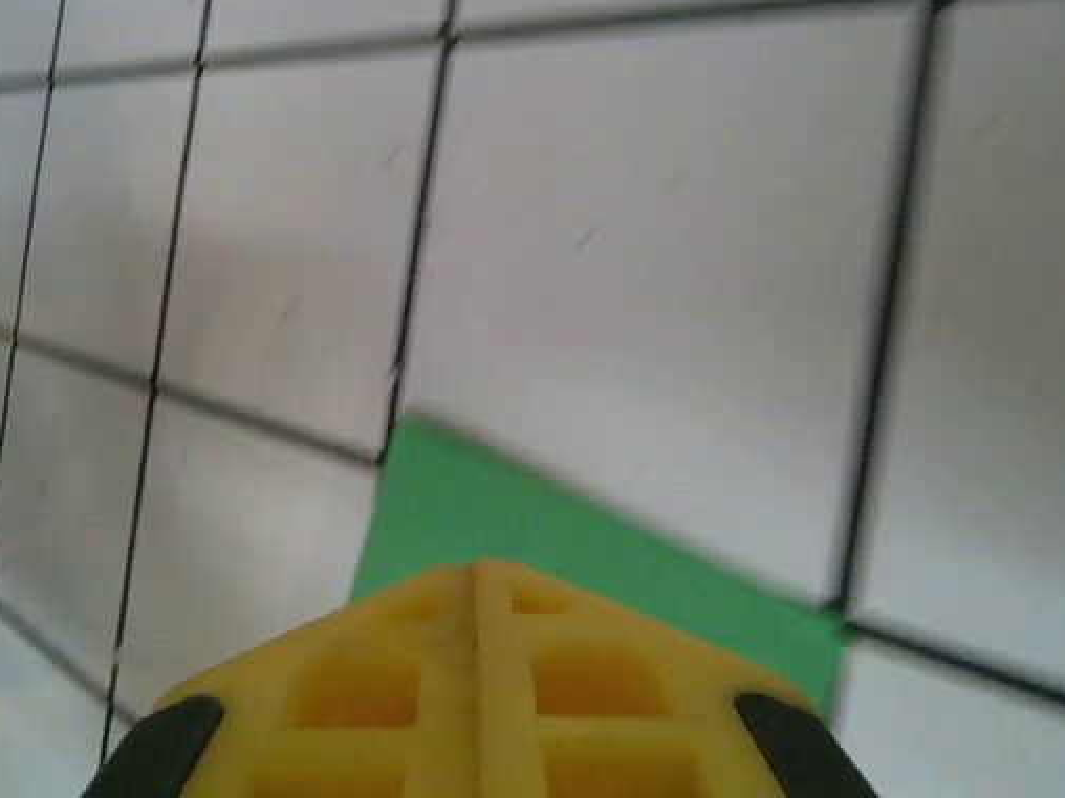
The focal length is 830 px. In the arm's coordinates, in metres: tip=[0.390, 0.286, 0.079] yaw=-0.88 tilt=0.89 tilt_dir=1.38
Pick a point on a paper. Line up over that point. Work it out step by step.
Paper: pixel (508, 516)
Going straight down, the gripper lands at: (705, 551)
Error right in the picture ≈ -0.041 m
Error up in the picture ≈ 0.005 m
Picture right, in the arm's axes = (cos(yaw), sin(yaw)) = (cos(-0.88), sin(-0.88)) = (0.637, -0.771)
Picture up, in the arm's axes = (-sin(yaw), cos(yaw)) = (0.771, 0.637)
Move = error right × picture right + error up × picture up = -0.041 × (0.637, -0.771) + 0.005 × (0.771, 0.637) = (-0.022, 0.035) m
New position = tip + move = (0.390, 0.286) + (-0.022, 0.035) = (0.368, 0.321) m
Length of the move = √((-0.022)² + 0.035²) = 0.041 m
Already lined up (within 0.02 m)? 0.041 ≥ 0.02, so no
